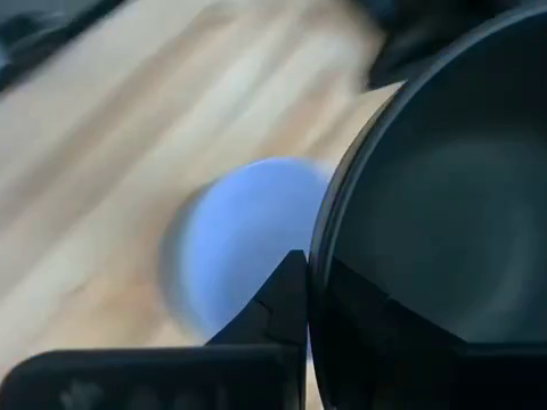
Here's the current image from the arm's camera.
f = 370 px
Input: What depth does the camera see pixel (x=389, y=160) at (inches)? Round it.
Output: 5 inches
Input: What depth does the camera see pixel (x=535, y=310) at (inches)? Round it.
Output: 6 inches
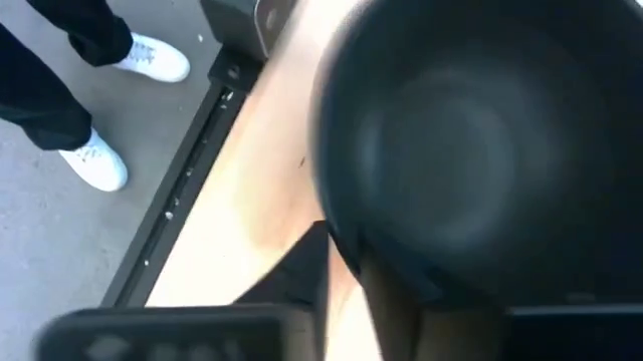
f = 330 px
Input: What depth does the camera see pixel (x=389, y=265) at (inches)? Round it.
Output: 3 inches
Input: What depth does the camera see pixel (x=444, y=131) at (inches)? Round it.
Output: 6 inches
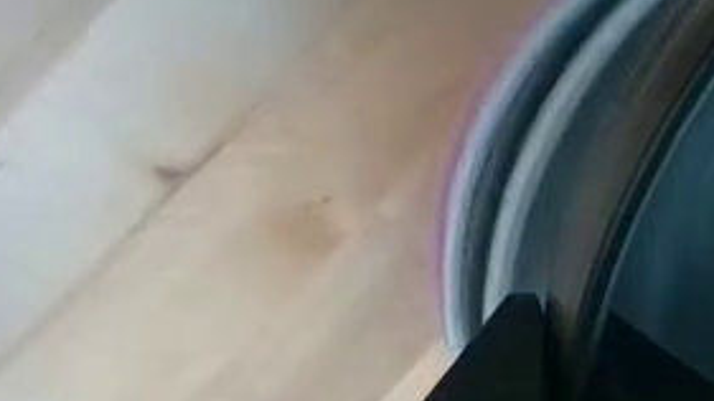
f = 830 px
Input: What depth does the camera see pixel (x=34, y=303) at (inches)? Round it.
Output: 10 inches
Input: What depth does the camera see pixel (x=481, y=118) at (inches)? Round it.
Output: 9 inches
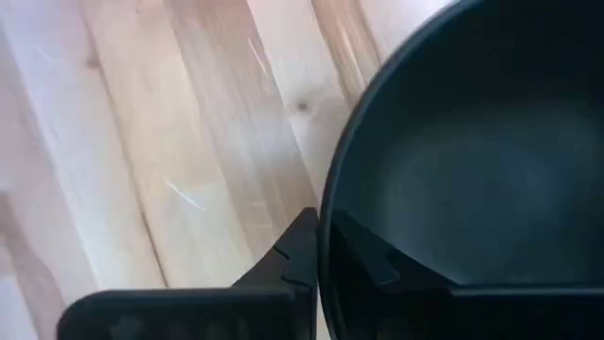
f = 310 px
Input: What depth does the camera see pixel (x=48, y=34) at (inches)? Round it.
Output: 7 inches
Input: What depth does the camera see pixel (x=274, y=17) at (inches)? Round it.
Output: 6 inches
